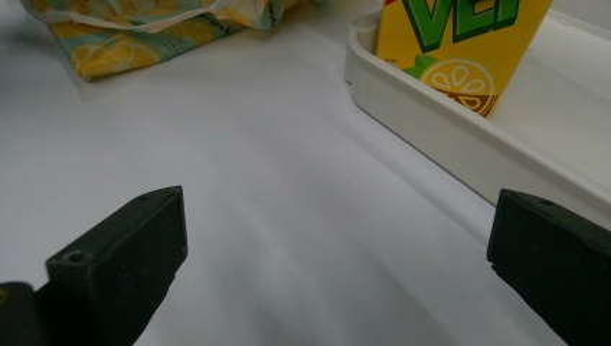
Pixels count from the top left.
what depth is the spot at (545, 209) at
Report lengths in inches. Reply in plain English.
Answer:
The image puts the spot at (545, 209) at a depth of 2.8 inches.
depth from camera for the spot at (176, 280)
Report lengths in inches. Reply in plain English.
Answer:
The estimated depth of the spot at (176, 280) from the camera is 4.9 inches.
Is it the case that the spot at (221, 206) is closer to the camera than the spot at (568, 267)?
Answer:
no
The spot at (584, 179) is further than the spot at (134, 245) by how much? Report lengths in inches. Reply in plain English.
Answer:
Subtracting the depth of the spot at (134, 245) from that of the spot at (584, 179) gives 1.7 inches.
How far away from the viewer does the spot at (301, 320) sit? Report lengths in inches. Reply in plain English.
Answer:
Measured from the camera, the spot at (301, 320) is 4.5 inches away.
